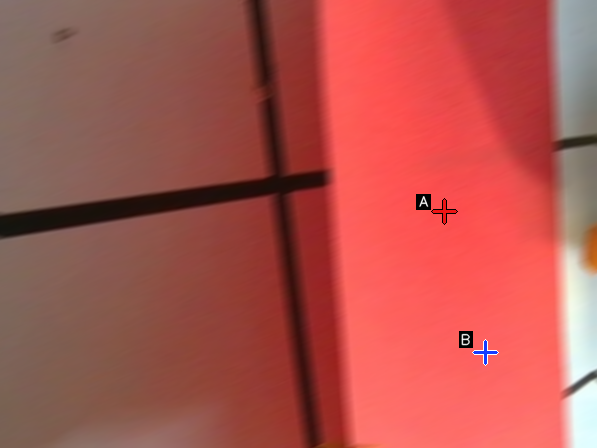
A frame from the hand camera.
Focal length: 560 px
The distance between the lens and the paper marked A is 16.5 cm.
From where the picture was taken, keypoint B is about 17.9 cm away.
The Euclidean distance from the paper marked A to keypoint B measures 5.2 cm.
